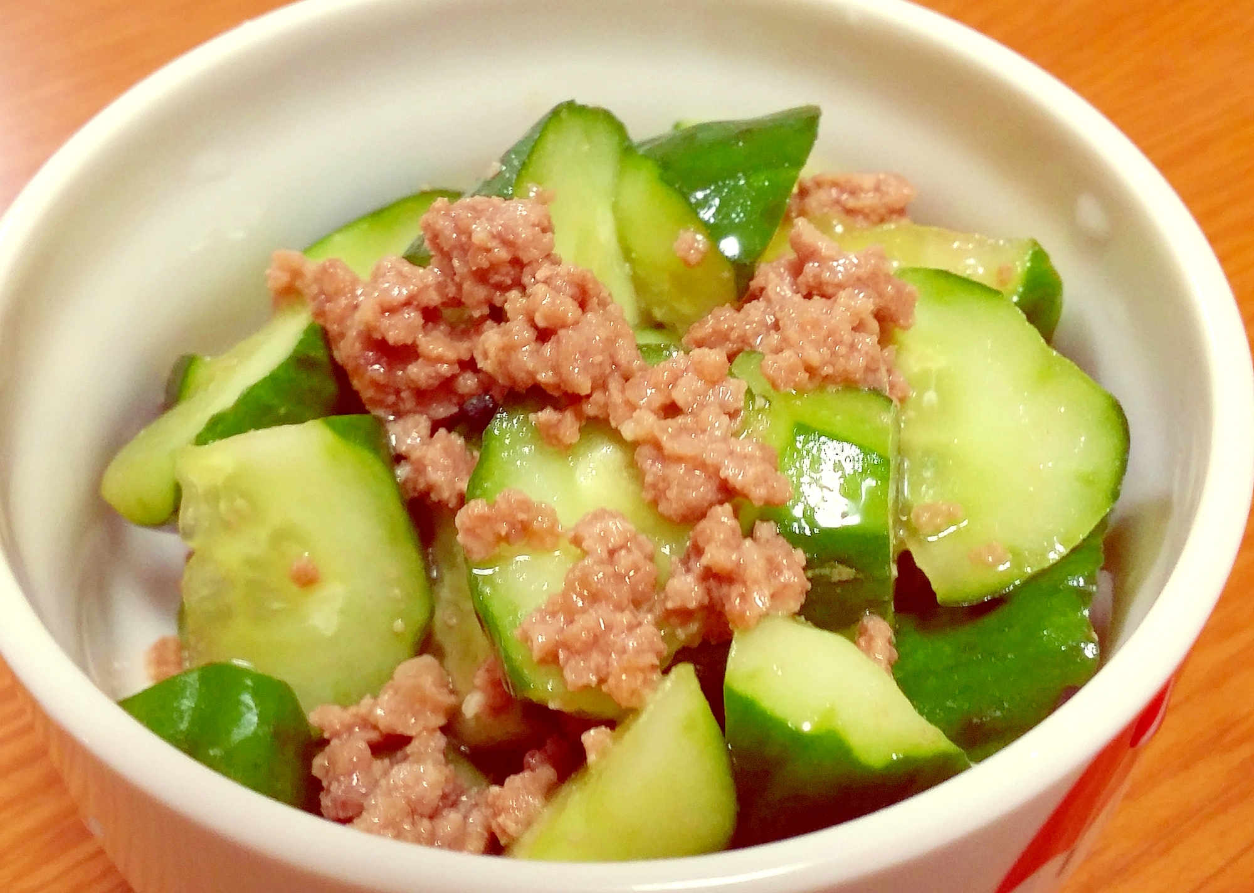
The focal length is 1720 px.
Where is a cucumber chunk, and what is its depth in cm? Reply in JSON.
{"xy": [998, 440], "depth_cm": 18.0}
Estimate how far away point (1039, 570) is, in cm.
17.4
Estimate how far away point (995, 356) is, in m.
0.184
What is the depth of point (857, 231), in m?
0.202
